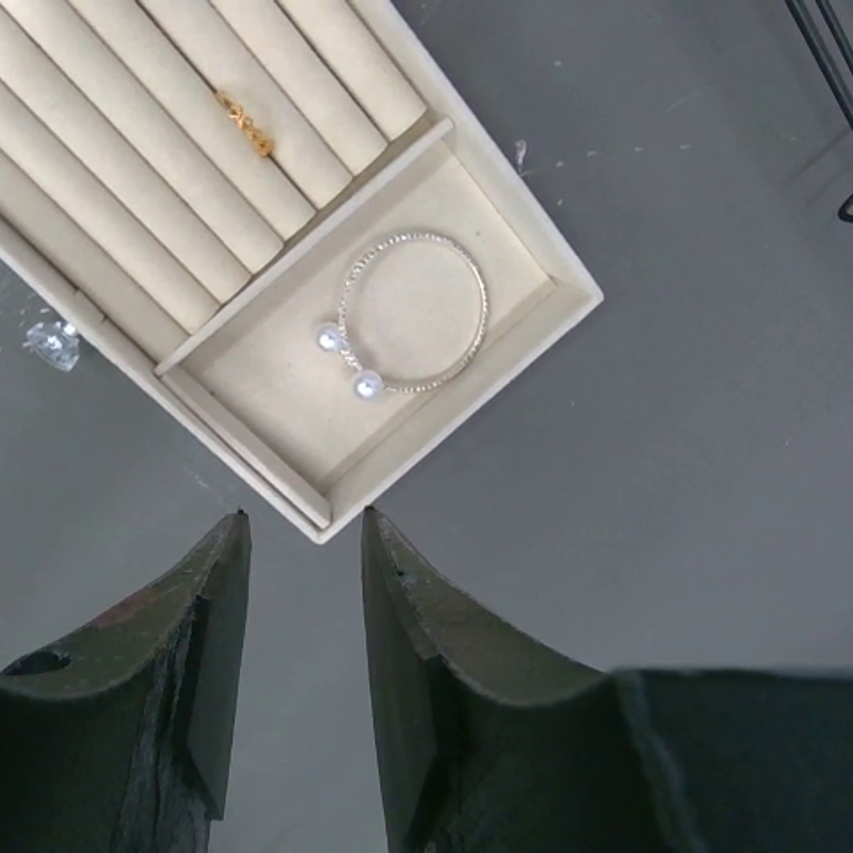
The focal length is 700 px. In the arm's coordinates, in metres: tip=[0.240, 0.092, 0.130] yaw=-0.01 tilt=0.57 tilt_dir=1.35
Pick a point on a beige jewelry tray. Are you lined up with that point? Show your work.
Beige jewelry tray: at (249, 386)
Where the gripper would land: (267, 389)
Error right in the picture ≈ -0.007 m
Error up in the picture ≈ 0.001 m
Picture right, in the arm's axes = (cos(yaw), sin(yaw)) = (cos(-0.01), sin(-0.01)) = (1.000, -0.010)
Picture up, in the arm's axes = (-sin(yaw), cos(yaw)) = (0.010, 1.000)
Move = error right · picture right + error up · picture up = -0.007 · (1.000, -0.010) + 0.001 · (0.010, 1.000) = (-0.007, 0.001) m
Goal = tip + move = (0.240, 0.092) + (-0.007, 0.001) = (0.233, 0.093) m
Length of the move = √((-0.007)² + 0.001²) = 0.007 m
Lined up (within 0.02 m)? 0.007 < 0.02, so yes
